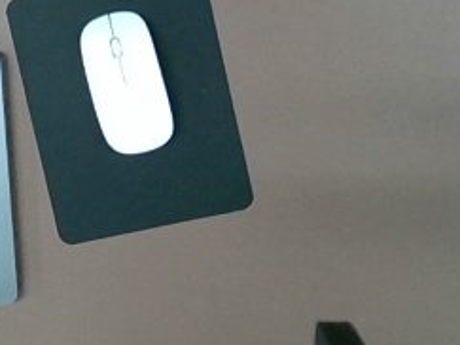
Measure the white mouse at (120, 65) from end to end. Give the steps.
Real size ≈ 11.5 cm
Opposite edges: (107, 14), (144, 153)
Size in pixels = √((144 - 107)² + (153 - 14)²) = 144 px
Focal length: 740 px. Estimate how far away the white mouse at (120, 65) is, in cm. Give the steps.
Depth = focal length · real size / size in pixels = 740 · 11.5 / 144 = 59.1 cm
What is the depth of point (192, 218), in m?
0.606
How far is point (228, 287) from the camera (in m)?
0.607
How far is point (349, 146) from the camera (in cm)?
59.3
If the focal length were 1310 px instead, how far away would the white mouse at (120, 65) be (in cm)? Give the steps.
Depth = focal length · real size / size in pixels = 1310 · 11.5 / 144 = 104.6 cm
